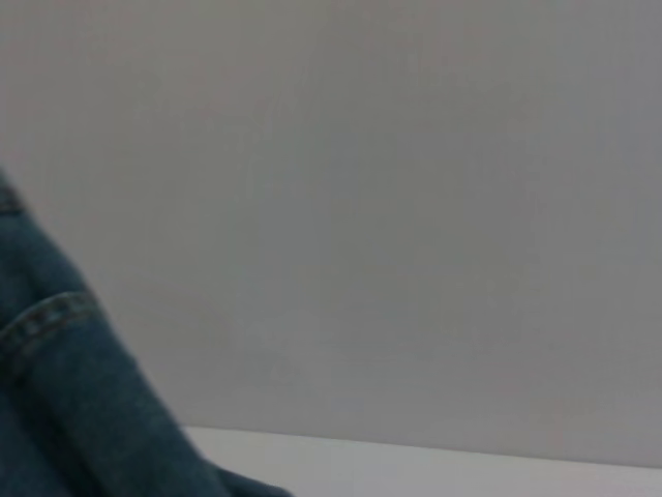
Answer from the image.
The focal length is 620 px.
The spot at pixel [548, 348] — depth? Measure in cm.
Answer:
I'd estimate 36.3 cm.
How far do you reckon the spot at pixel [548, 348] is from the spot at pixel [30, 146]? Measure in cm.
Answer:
Looks like 36.6 cm.
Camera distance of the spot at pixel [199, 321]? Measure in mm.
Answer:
That's 436 mm.
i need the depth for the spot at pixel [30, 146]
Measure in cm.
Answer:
Roughly 43.8 cm.
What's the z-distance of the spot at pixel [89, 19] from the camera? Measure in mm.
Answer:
Looks like 398 mm.
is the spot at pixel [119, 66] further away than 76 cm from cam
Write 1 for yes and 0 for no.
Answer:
0
